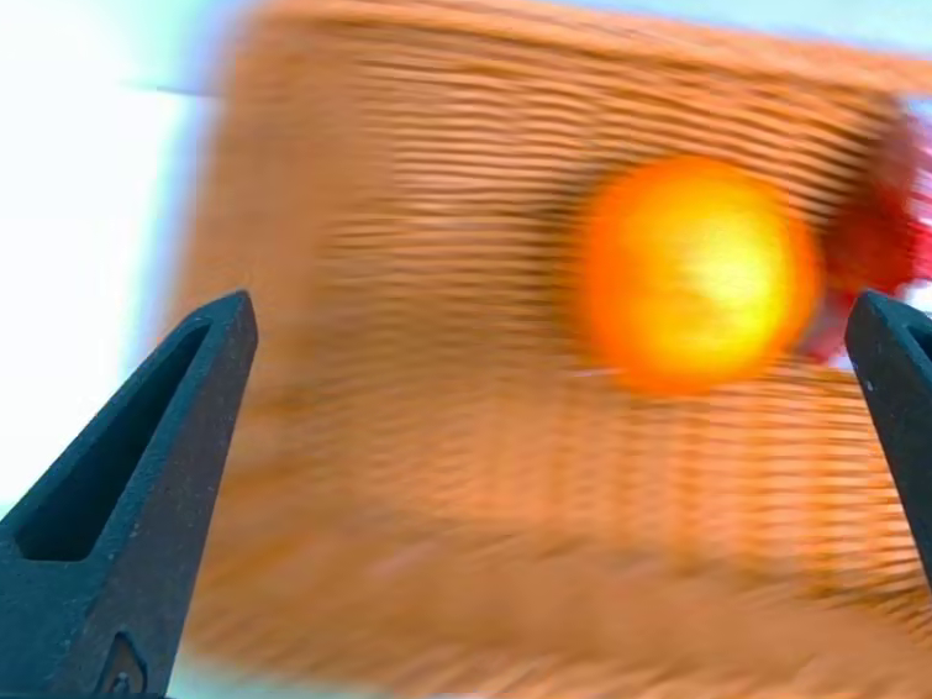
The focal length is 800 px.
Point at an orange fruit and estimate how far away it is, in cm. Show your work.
Position in the image: (700, 277)
Endpoints: (662, 160), (727, 382)
Apparent size = sqrt((727 - 662)^2 + (382 - 160)^2) = 231 px
Real size: about 7.2 cm
Depth = focal length * real size / apparent size = 800 * 7.2 / 231 = 24.9 cm
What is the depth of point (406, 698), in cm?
20.0
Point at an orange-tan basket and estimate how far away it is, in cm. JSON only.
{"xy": [514, 536], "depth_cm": 27.6}
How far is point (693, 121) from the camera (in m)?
0.27
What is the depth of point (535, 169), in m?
0.29
